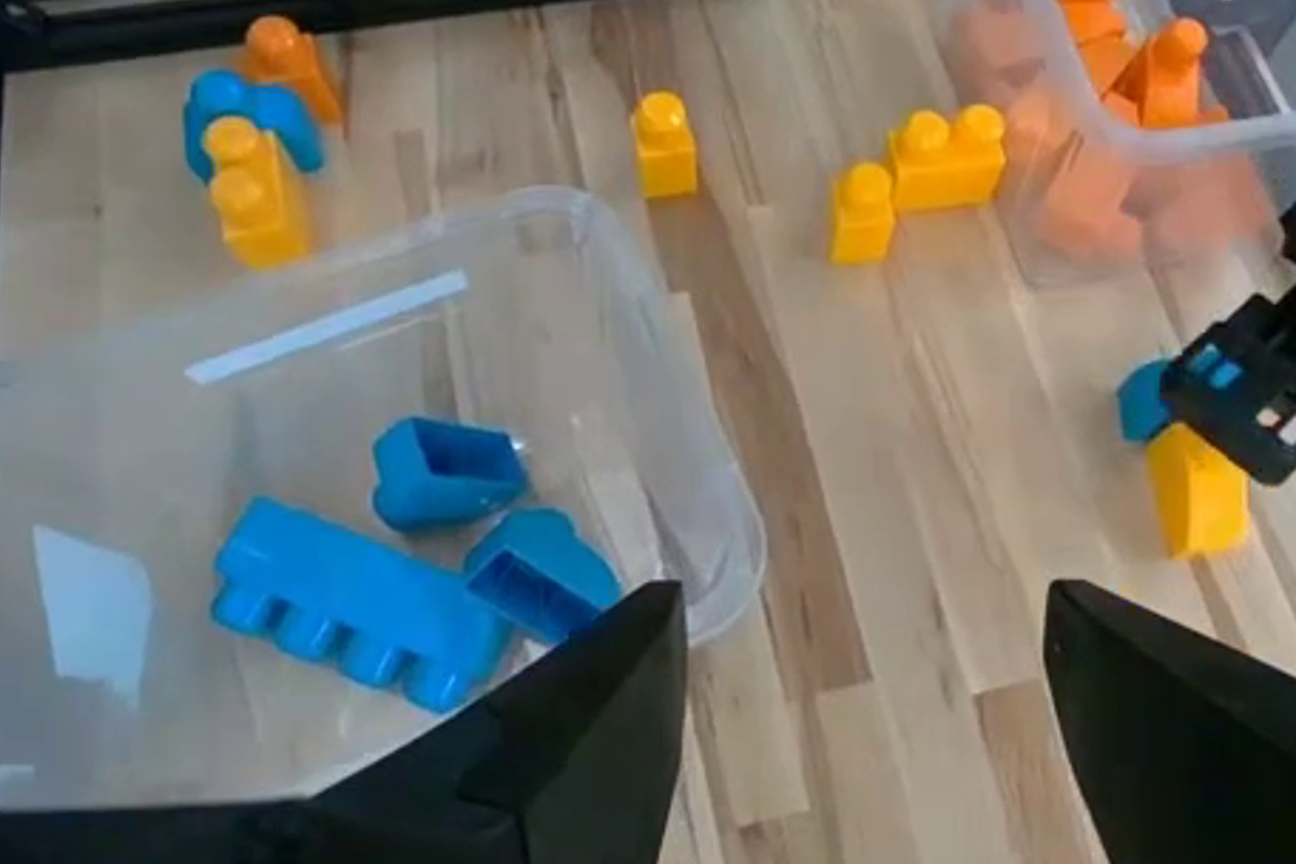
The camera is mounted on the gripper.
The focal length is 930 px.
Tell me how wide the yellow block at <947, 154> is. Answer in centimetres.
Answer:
The width of the yellow block at <947, 154> is 6.0 centimetres.
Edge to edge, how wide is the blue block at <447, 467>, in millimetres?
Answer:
For the blue block at <447, 467>, the width is 48 millimetres.
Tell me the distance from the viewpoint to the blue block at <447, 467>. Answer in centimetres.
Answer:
The distance from the camera to the blue block at <447, 467> is 43.6 centimetres.
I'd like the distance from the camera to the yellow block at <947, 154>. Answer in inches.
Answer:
The z-distance from the camera to the yellow block at <947, 154> is 20.1 inches.
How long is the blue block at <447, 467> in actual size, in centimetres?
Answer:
In real life, the blue block at <447, 467> is about 6.7 centimetres long.
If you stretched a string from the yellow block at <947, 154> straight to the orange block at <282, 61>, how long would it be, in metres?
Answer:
The yellow block at <947, 154> and the orange block at <282, 61> sit about 0.367 metres from each other.
